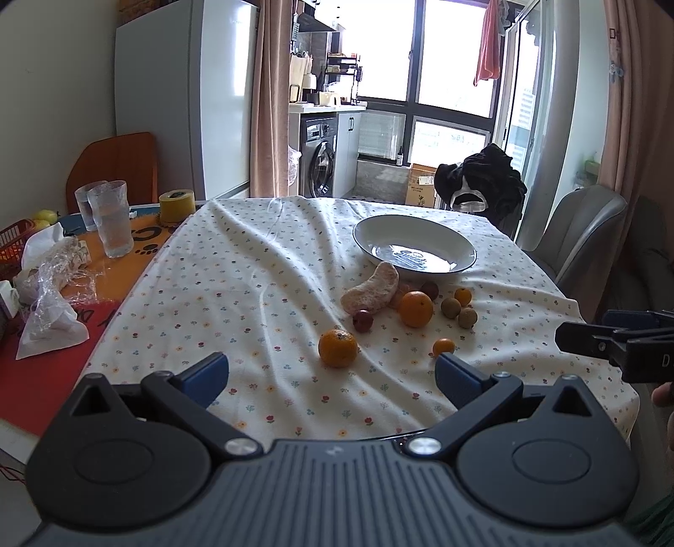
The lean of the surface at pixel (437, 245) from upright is 64°.
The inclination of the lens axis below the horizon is 33°.
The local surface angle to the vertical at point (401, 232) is 59°.
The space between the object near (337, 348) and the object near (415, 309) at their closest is 86 mm.
